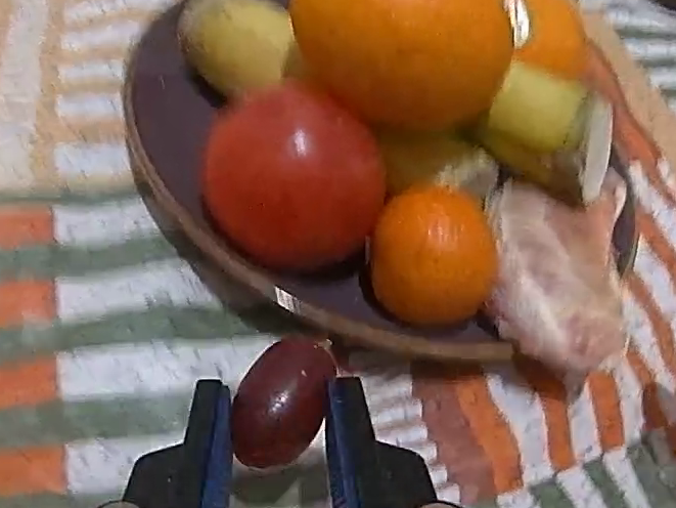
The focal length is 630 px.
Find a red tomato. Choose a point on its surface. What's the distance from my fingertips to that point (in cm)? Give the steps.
Where the fingertips would meet: pixel (283, 404), depth ≈ 13.1 cm
Red tomato: pixel (289, 168), depth ≈ 15.1 cm
Ahead = object depth − fingertip depth = 15.1 − 13.1 = 2.0 cm
Right of the fingertips ≈ 0.2 cm
Down from the fingertips ≈ -5.2 cm
Total distance = √(ahead² + right² + down²) = √(2.0² + 0.2² + (-5.2)²) = 5.6 cm
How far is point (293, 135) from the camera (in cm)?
15.3
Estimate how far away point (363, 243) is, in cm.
16.6
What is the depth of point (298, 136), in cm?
15.3
